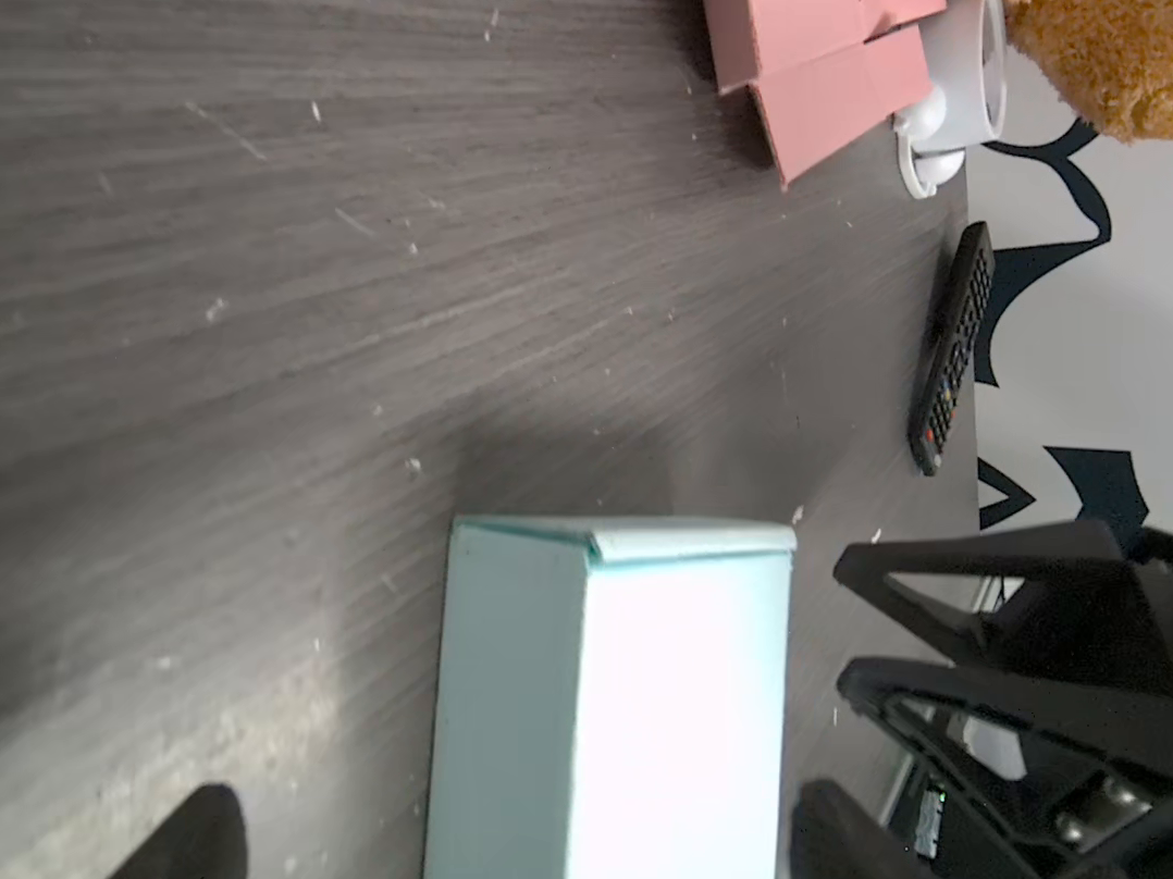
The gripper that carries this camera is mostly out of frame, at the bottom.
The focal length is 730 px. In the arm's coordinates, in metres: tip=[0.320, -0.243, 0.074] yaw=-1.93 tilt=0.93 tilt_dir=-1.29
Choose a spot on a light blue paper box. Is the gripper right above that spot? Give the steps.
Light blue paper box: pixel (603, 829)
Spot straight below the gripper: (258, 711)
Gap right in the image ≈ 0.055 m
Gap up in the image ≈ -0.028 m
Image right, in the arm's axes = (cos(yaw), sin(yaw)) = (cos(-1.93), sin(-1.93)) = (-0.352, -0.936)
Image up, in the arm's axes = (-sin(yaw), cos(yaw)) = (0.936, -0.352)
Move = gap right × image right + gap up × image up = 0.055 × (-0.352, -0.936) + (-0.028) × (0.936, -0.352) = (-0.046, -0.042) m
Goal = tip + move = (0.320, -0.243) + (-0.046, -0.042) = (0.274, -0.285) m
Distance to move = √((-0.046)² + (-0.042)²) = 0.062 m
Lined up (within 0.02 m)? 0.062 ≥ 0.02, so no
